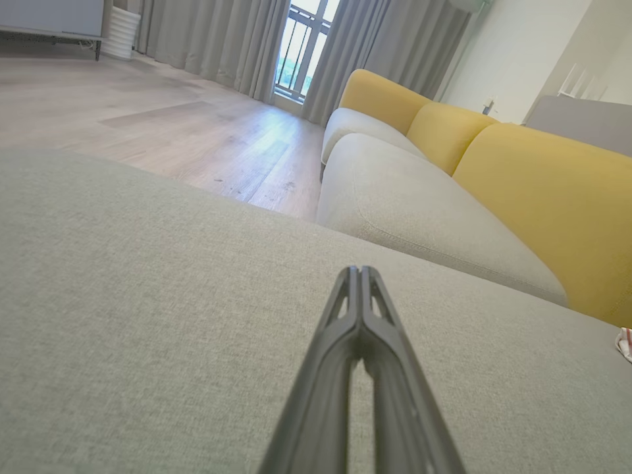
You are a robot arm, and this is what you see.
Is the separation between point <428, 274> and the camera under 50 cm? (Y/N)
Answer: Y
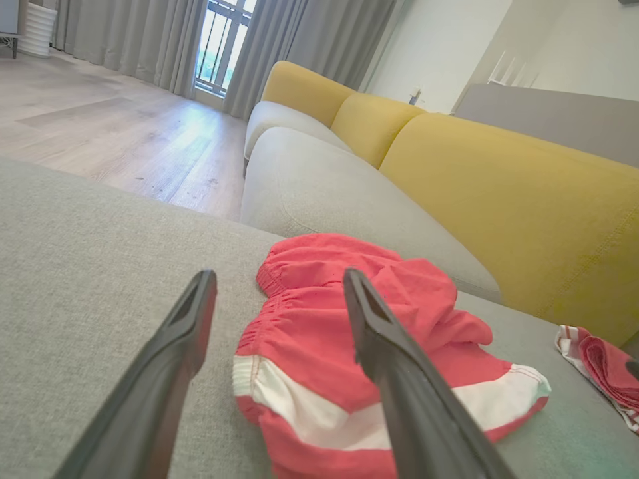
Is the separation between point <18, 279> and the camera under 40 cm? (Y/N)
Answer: Y
